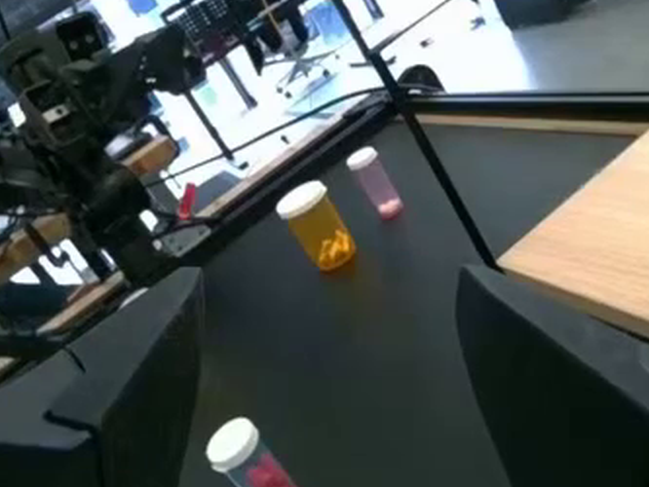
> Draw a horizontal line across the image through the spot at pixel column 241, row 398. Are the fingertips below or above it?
above
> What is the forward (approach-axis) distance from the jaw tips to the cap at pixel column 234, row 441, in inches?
5.9 inches
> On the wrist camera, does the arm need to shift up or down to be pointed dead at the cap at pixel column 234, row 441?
down
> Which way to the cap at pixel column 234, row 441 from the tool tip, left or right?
left
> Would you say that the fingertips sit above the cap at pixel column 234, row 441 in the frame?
yes
